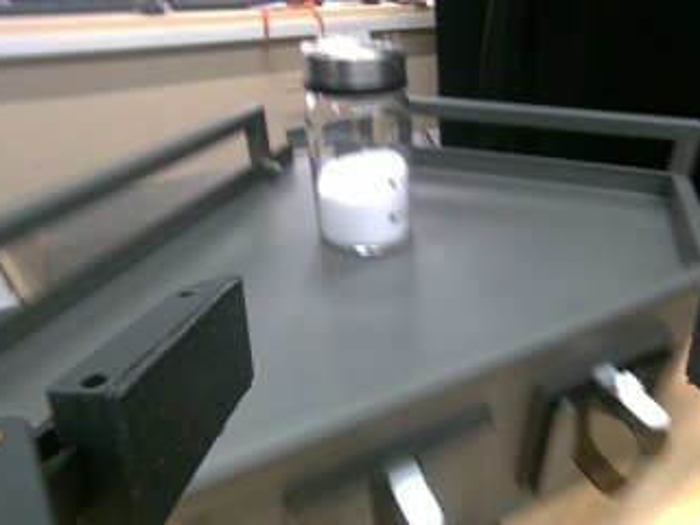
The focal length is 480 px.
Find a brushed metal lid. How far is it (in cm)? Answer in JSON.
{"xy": [351, 66], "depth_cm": 25.8}
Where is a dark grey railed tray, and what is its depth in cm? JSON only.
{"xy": [342, 362], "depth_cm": 22.9}
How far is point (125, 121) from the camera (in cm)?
137.7
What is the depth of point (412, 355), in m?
0.229
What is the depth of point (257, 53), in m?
1.502
